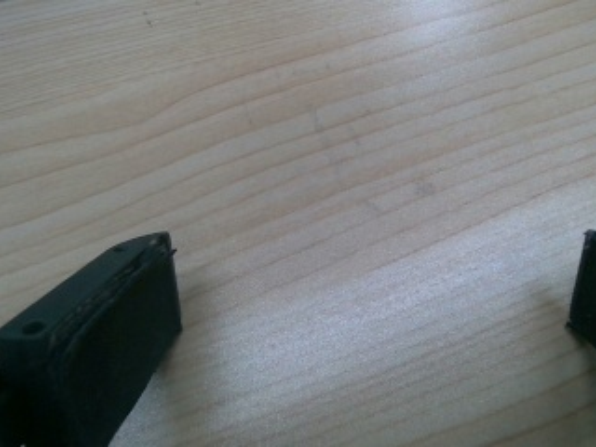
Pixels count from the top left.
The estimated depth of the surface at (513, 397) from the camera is nine centimetres.
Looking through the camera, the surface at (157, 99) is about thirteen centimetres away.
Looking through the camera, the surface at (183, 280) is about eleven centimetres away.
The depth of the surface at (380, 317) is ten centimetres.
